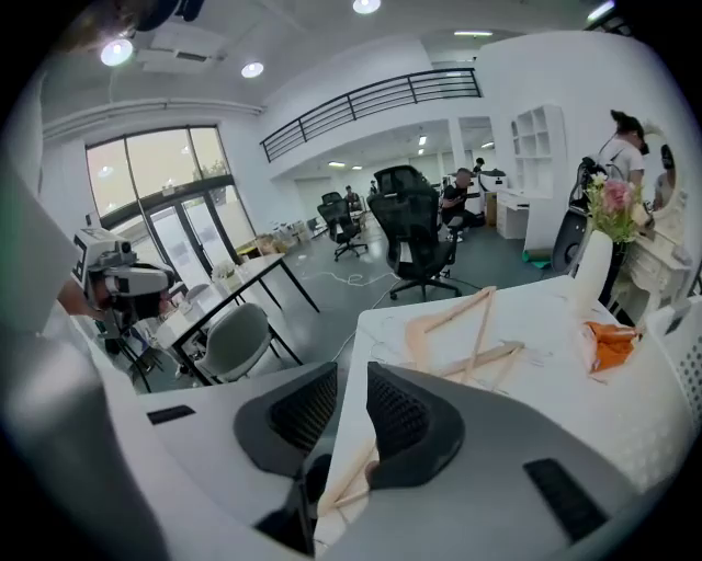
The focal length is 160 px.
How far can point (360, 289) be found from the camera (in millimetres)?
1962

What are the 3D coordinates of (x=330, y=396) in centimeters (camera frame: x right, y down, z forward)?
(-1.4, 7.3, 9.4)

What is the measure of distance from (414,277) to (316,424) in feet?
4.26

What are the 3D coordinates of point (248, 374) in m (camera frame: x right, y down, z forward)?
(-0.944, 0.835, 1.254)

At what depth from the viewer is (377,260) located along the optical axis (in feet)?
8.26

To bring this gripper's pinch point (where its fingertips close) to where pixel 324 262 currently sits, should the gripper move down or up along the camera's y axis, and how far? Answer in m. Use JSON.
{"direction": "up", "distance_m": 0.428}

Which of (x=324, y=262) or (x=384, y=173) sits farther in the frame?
(x=324, y=262)

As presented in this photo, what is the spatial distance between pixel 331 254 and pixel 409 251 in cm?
232.1

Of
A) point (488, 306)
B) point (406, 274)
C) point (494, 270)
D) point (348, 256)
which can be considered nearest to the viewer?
point (488, 306)

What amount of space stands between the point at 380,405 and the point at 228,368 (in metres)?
0.90

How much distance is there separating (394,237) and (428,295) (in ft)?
2.33

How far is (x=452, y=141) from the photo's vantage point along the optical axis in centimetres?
267.2

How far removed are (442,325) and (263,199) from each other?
18.343 feet

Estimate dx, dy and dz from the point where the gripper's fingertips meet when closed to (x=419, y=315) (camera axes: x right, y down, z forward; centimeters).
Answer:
(17.9, 3.0, 29.8)

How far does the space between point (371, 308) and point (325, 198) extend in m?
1.82

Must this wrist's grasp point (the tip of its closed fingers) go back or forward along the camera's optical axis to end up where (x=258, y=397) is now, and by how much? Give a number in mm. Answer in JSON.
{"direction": "back", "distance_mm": 49}

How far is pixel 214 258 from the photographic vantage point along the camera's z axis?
349.8cm

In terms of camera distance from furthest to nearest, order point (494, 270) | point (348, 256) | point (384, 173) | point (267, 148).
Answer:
point (267, 148) > point (348, 256) > point (494, 270) > point (384, 173)

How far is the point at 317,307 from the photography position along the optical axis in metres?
1.90

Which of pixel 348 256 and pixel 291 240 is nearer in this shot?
pixel 348 256

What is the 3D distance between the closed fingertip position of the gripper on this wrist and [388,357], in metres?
0.26

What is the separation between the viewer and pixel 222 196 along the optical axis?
11.560 feet

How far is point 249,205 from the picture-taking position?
404.4cm

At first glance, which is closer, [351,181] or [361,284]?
[361,284]

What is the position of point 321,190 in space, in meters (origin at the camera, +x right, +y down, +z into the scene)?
(-1.070, -3.260, 5.358)

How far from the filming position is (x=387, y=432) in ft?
0.26

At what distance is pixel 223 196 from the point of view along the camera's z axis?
11.658 ft
